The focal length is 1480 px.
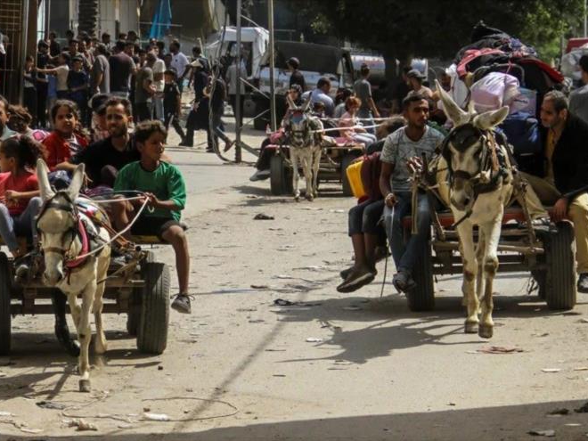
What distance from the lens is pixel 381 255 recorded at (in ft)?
41.4

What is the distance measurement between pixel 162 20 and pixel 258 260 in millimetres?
34921

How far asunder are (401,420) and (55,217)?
243 centimetres

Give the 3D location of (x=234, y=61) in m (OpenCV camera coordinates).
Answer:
(-1.33, -3.55, 33.17)

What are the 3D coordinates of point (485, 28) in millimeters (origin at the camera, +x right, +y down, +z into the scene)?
(1862, -1858, 14397)

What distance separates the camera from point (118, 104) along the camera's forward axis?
11021 mm

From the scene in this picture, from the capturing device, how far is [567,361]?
402 inches

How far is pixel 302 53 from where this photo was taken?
4260cm

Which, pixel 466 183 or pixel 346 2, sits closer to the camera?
pixel 466 183

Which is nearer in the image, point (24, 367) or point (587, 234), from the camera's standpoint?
point (24, 367)

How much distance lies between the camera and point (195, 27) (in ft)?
190

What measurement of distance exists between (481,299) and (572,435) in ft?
10.8

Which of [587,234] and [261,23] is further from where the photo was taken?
[261,23]

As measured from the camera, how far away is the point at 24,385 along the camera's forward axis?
31.3 feet

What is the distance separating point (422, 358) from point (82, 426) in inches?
116

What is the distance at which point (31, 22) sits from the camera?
3150 centimetres

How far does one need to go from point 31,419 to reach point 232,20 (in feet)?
178

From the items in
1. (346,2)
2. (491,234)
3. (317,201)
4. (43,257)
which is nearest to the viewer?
(43,257)

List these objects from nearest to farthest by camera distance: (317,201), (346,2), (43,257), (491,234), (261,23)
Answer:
1. (43,257)
2. (491,234)
3. (317,201)
4. (346,2)
5. (261,23)

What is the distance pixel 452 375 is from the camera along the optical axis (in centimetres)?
976

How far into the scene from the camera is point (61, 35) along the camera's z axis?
48.0 metres

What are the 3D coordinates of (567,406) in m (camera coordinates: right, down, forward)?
(1.61, 1.10, 8.77)

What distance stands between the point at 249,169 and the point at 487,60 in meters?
15.1
